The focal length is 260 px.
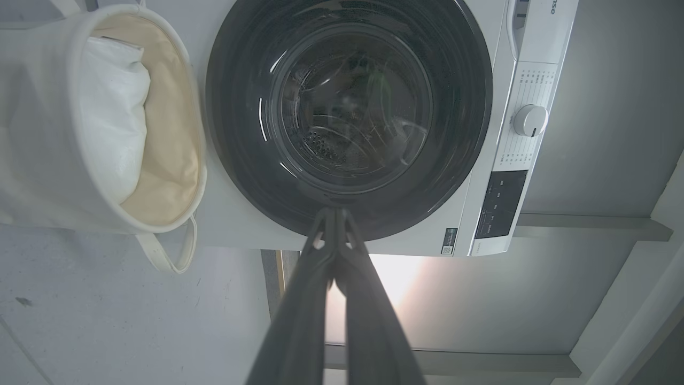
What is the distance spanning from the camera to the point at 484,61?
0.39 m

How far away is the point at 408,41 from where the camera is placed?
0.42 m

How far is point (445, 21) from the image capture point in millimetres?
387

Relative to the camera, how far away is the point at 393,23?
0.41m

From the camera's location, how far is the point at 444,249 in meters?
0.56

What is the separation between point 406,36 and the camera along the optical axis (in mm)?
420

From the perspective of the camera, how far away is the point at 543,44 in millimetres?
407

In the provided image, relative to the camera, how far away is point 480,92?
1.347 ft
